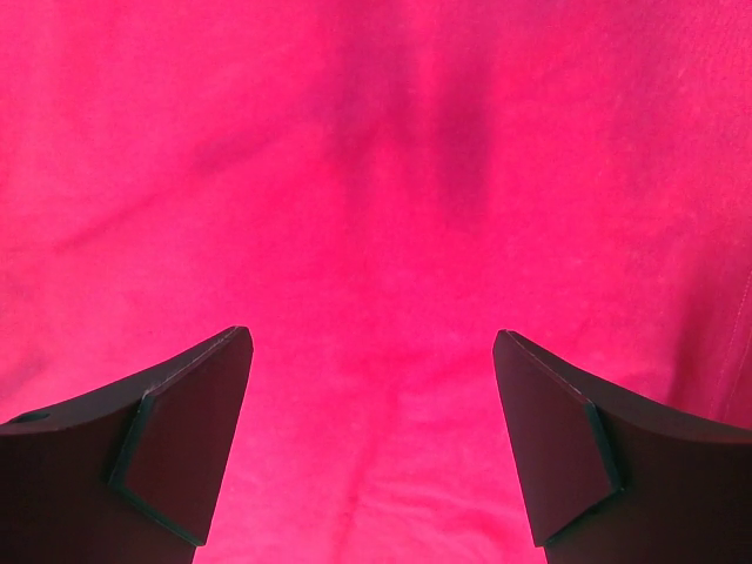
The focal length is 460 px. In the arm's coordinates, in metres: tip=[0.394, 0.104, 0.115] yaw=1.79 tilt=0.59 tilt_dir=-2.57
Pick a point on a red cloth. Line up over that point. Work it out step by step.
Red cloth: pixel (384, 182)
Going straight down, the gripper lands at: (414, 259)
Offset right in the image ≈ -0.016 m
Offset up in the image ≈ 0.038 m
Image right, in the arm's axes = (cos(yaw), sin(yaw)) = (cos(1.79), sin(1.79)) = (-0.217, 0.976)
Image up, in the arm's axes = (-sin(yaw), cos(yaw)) = (-0.976, -0.217)
Move = offset right × image right + offset up × image up = -0.016 × (-0.217, 0.976) + 0.038 × (-0.976, -0.217) = (-0.034, -0.024) m
New position = tip + move = (0.394, 0.104) + (-0.034, -0.024) = (0.360, 0.080) m
Distance to move = √((-0.034)² + (-0.024)²) = 0.042 m
Lined up already (within 0.02 m)? 0.042 ≥ 0.02, so no
